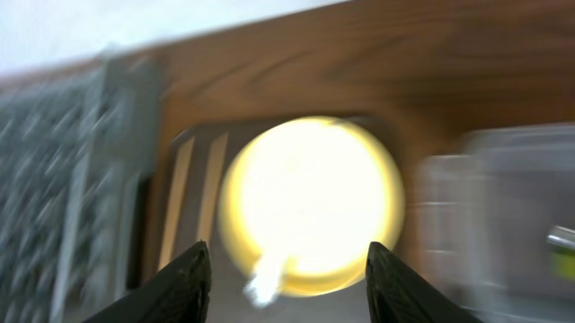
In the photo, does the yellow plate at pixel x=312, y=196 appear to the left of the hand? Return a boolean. False
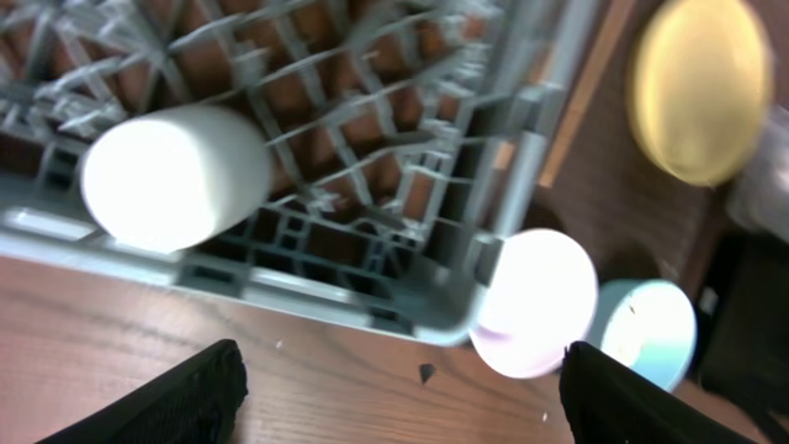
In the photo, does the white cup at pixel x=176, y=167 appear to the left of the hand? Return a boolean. True
